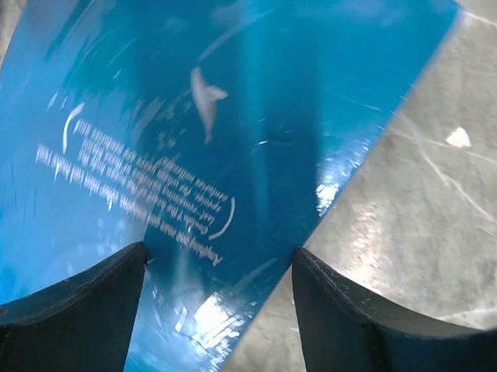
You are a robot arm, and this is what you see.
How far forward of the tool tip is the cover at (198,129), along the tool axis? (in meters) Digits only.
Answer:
0.035
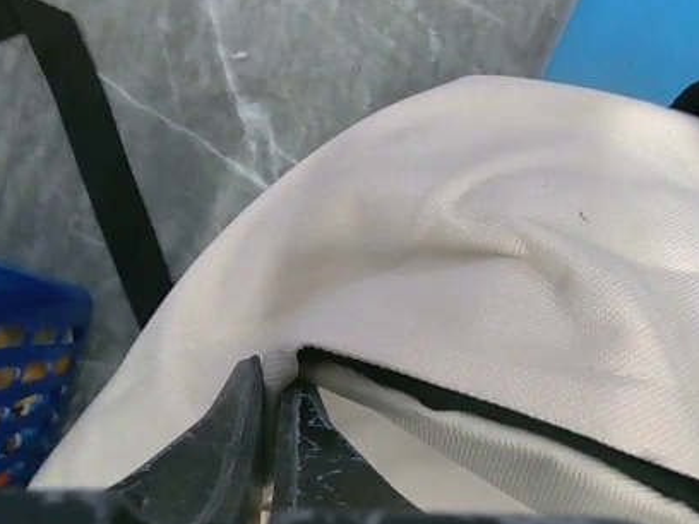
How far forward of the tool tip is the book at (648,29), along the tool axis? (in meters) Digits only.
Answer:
0.228
